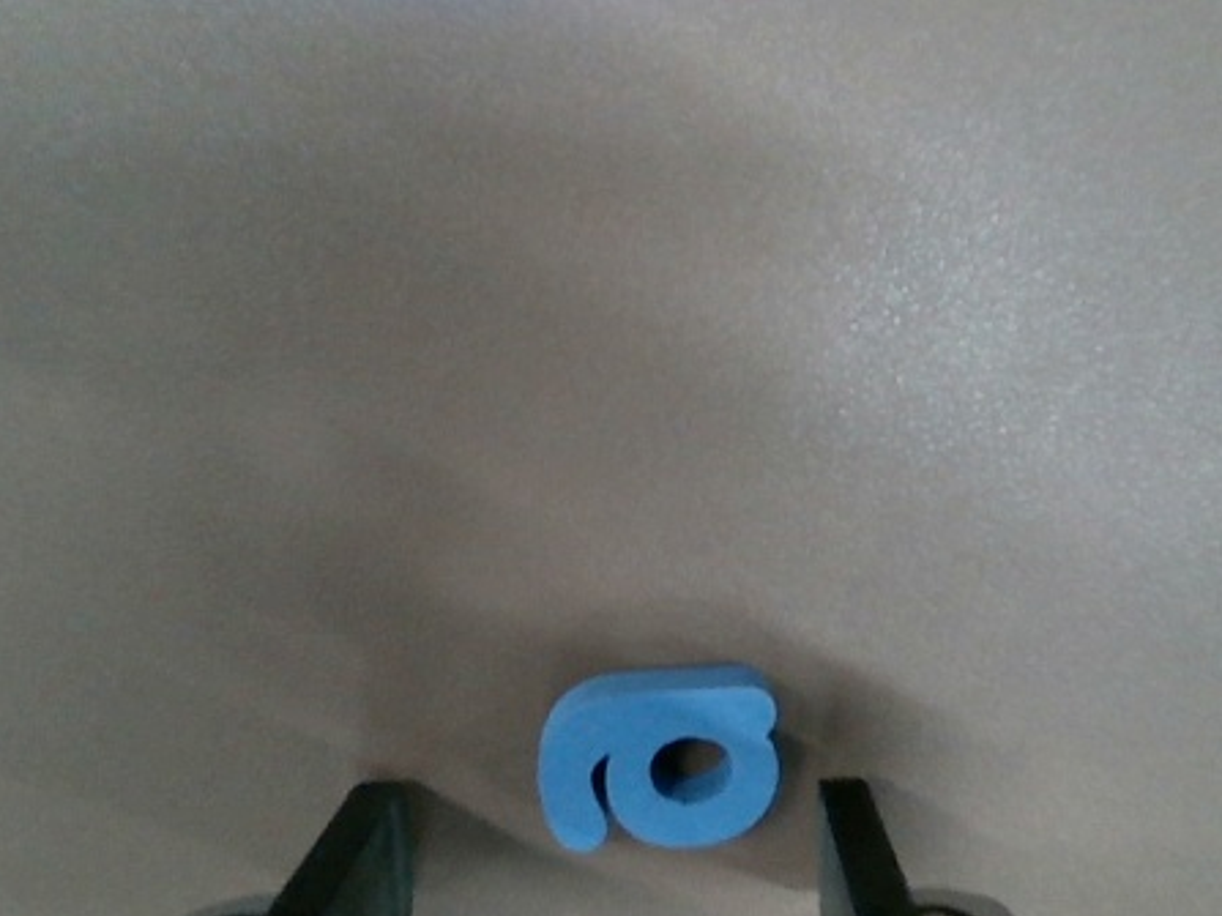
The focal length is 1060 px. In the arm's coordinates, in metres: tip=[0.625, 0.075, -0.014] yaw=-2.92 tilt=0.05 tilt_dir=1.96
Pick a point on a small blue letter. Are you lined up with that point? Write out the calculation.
Small blue letter: pixel (616, 720)
Where the gripper would land: (612, 824)
Gap right in the picture ≈ 0.002 m
Gap up in the picture ≈ 0.025 m
Picture right, in the arm's axes = (cos(yaw), sin(yaw)) = (cos(-2.92), sin(-2.92)) = (-0.976, -0.220)
Picture up, in the arm's axes = (-sin(yaw), cos(yaw)) = (0.220, -0.976)
Move = gap right × picture right + gap up × picture up = 0.002 × (-0.976, -0.220) + 0.025 × (0.220, -0.976) = (0.004, -0.025) m
Target = tip + move = (0.625, 0.075) + (0.004, -0.025) = (0.629, 0.050) m
Distance to move = √(0.004² + (-0.025)²) = 0.025 m
Lined up (within 0.02 m)? 0.025 ≥ 0.02, so no
